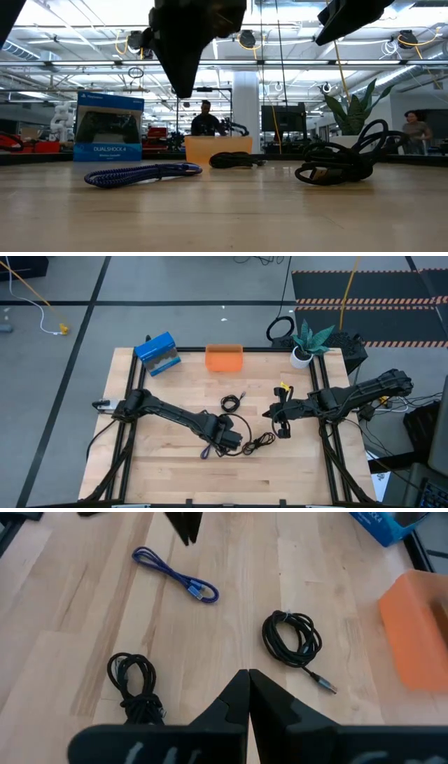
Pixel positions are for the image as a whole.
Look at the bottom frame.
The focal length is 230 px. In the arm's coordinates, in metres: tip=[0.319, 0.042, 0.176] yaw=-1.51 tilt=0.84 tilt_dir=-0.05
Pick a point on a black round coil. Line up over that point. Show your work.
Black round coil: at (290, 638)
Spot straight below the gripper: (215, 724)
Offset right in the picture ≈ 0.113 m
Offset up in the picture ≈ 0.123 m
Picture right, in the arm's axes = (cos(yaw), sin(yaw)) = (cos(-1.51), sin(-1.51)) = (0.061, -0.998)
Picture up, in the arm's axes = (-sin(yaw), cos(yaw)) = (0.998, 0.061)
Move = offset right × picture right + offset up × picture up = 0.113 × (0.061, -0.998) + 0.123 × (0.998, 0.061) = (0.130, -0.105) m
Goal = tip + move = (0.319, 0.042) + (0.130, -0.105) = (0.449, -0.063) m
Length of the move = √(0.130² + (-0.105)²) = 0.167 m
Already lined up (within 0.02 m)? 0.167 ≥ 0.02, so no
